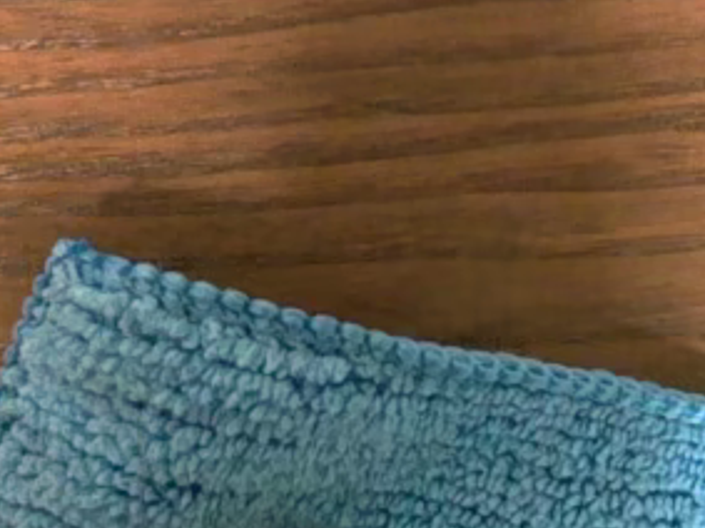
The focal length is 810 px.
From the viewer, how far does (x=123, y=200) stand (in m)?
0.10

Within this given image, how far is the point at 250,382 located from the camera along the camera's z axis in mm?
93

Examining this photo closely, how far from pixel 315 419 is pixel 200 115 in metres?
0.04

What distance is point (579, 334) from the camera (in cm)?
10.2

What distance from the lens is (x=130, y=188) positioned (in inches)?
3.85

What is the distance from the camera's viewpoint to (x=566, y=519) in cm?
9.7

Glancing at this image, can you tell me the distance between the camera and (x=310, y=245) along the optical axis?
0.326 ft

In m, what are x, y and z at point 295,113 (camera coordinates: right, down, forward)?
(-0.007, -0.018, 0.100)

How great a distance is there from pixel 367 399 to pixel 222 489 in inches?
0.79

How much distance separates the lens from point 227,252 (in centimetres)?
9.8

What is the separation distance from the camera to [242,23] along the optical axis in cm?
10.0

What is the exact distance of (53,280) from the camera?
91 millimetres

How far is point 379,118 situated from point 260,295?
26 millimetres

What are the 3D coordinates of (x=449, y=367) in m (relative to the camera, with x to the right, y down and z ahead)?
(0.011, 0.012, 0.095)

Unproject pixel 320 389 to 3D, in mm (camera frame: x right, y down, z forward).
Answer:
(-4, 15, 93)

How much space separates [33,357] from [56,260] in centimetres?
1.2

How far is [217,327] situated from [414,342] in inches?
0.90
